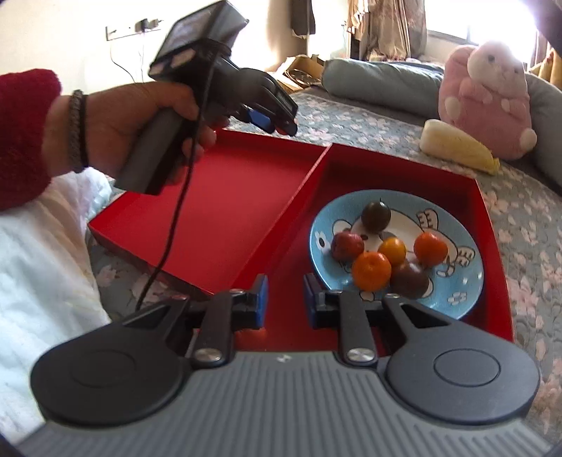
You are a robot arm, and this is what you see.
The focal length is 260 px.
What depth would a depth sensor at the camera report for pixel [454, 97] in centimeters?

53.7 cm

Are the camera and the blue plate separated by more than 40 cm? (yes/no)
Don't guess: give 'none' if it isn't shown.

no

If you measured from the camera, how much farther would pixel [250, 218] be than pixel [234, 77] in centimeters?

13.4 cm

